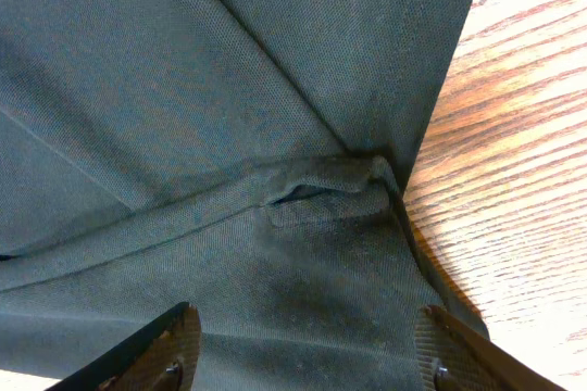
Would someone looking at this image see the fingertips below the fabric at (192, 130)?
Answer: yes
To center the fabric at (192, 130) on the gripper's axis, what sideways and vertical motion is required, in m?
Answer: 0.049 metres left, 0.033 metres up
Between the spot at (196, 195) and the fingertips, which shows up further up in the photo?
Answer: the spot at (196, 195)
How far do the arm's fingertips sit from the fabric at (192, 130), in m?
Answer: 0.096 metres
